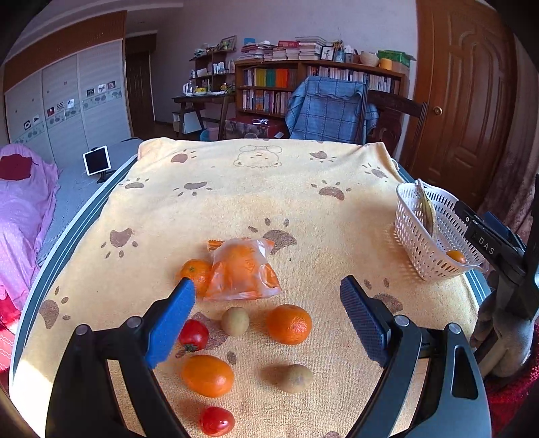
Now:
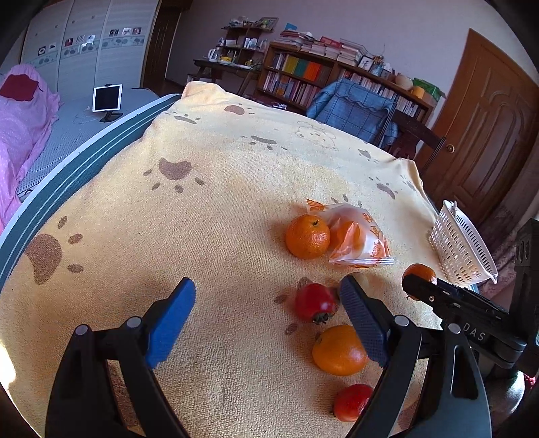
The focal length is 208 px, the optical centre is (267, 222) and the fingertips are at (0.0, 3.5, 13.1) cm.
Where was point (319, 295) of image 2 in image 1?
[192, 330]
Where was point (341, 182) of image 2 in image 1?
[266, 205]
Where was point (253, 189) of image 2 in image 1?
[172, 241]
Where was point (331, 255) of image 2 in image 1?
[205, 295]
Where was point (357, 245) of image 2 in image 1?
[229, 283]
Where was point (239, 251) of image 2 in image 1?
[152, 296]
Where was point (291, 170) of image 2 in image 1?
[209, 211]
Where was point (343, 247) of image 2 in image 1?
[213, 287]
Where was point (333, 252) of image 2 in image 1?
[206, 292]
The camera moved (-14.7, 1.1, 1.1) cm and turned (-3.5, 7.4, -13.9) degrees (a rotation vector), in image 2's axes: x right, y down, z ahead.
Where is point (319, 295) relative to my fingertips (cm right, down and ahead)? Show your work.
In image 1: (192, 330)
Lens distortion: too large to triangulate
Estimated depth ≈ 13.7 cm
Right of the camera ≈ 3.7 cm
Down from the camera ≈ 5.1 cm
Offset = (right, down, depth) - fingertips = (3.7, 5.1, 13.7) - (0.0, 3.5, 13.1) = (3.7, 1.6, 0.6) cm
Between the fingers? maybe
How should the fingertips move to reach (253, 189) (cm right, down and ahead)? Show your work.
In image 1: (172, 241)
Lens distortion: too large to triangulate
Estimated depth ≈ 23.1 cm
Right of the camera = (x - centre x) · depth / focal length = (253 - 267) · 23.1 / 208 = -1.6 cm
Down from the camera = (y - centre y) · depth / focal length = (189 - 222) · 23.1 / 208 = -3.7 cm
Offset = (right, down, depth) - fingertips = (-1.6, -3.7, 23.1) - (0.0, 3.5, 13.1) = (-1.6, -7.2, 10.0) cm
Between the fingers? no
